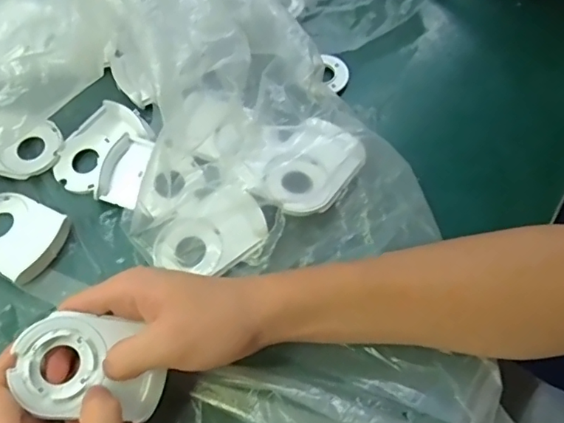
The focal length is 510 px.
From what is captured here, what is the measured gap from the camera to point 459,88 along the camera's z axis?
0.446 metres

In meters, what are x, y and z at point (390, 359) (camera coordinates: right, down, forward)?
(0.068, 0.094, 0.335)

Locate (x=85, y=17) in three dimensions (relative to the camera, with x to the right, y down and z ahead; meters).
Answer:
(-0.147, -0.145, 0.373)

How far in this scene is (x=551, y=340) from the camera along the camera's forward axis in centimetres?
31.0

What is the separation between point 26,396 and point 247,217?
17.7cm

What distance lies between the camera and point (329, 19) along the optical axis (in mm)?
473

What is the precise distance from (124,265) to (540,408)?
416 mm

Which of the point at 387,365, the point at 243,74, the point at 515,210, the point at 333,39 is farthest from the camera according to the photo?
the point at 333,39

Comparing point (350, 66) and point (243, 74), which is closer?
point (243, 74)

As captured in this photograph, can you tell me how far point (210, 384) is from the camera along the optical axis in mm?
332

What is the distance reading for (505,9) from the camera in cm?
48.9

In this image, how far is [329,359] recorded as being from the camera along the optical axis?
0.330 meters

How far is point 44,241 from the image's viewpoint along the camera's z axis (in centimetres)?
37.2

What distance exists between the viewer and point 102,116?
423 mm

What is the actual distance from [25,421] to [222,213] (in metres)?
0.179

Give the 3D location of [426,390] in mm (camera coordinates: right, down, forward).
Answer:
(86, 107, 315)

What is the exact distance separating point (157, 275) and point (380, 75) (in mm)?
267

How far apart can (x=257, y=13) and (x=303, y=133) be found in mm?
126

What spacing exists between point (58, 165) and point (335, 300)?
0.255m

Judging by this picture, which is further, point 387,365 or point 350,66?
point 350,66

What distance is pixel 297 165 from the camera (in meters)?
0.397

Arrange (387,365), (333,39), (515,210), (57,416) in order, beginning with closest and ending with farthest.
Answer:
1. (57,416)
2. (387,365)
3. (515,210)
4. (333,39)

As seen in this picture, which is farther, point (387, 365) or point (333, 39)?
point (333, 39)
